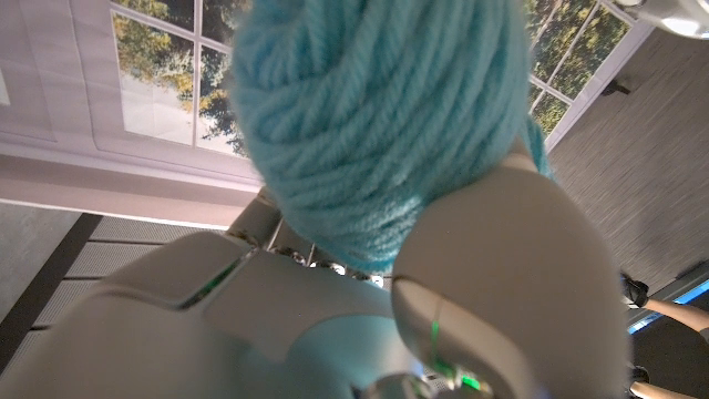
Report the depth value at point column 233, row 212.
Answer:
664 millimeters
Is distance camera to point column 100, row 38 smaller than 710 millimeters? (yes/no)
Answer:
yes
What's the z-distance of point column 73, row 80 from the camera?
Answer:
429 millimeters
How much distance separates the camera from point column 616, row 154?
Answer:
1454 millimeters
